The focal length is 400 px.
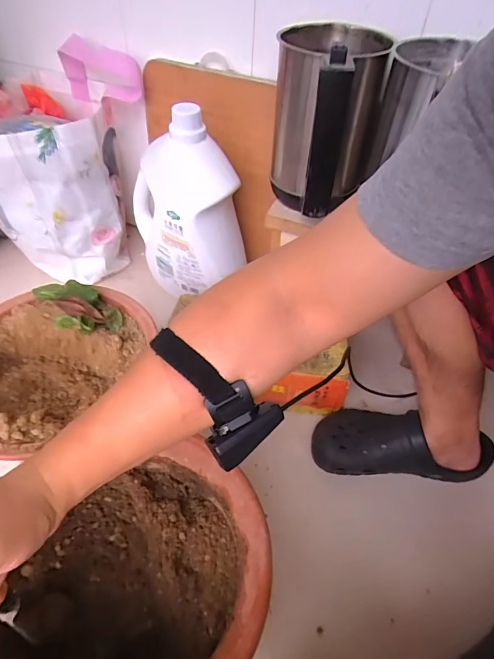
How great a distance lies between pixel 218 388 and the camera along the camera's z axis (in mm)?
305

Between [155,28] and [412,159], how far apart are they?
802mm

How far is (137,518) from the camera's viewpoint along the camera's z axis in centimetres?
47.6

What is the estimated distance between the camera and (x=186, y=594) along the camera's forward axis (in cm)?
42.5

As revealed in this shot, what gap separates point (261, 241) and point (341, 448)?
43.5 cm

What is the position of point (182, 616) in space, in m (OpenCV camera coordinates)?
(-0.069, 0.310, 0.431)

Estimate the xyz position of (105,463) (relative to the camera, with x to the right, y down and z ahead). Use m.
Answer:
(-0.101, 0.096, 0.285)

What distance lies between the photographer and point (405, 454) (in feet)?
1.917

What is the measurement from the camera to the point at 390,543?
0.599 meters

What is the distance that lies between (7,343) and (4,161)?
324 millimetres

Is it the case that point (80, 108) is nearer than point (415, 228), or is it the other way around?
point (415, 228)

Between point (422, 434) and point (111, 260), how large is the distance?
0.699 metres

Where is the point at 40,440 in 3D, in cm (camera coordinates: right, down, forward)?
(-23.5, 12.7, 45.4)

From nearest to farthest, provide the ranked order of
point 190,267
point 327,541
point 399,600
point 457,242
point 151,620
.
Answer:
point 457,242, point 151,620, point 399,600, point 327,541, point 190,267

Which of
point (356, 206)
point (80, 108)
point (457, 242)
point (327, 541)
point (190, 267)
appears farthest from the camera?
point (80, 108)

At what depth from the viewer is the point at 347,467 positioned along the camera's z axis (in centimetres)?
59.4

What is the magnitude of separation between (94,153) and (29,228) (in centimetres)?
19.6

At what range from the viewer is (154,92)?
0.715m

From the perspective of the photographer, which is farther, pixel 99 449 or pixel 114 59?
pixel 114 59

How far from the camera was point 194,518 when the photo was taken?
461 mm

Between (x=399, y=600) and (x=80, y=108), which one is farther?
(x=80, y=108)

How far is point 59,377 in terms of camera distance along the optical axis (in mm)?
556

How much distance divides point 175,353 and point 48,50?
38.67 inches
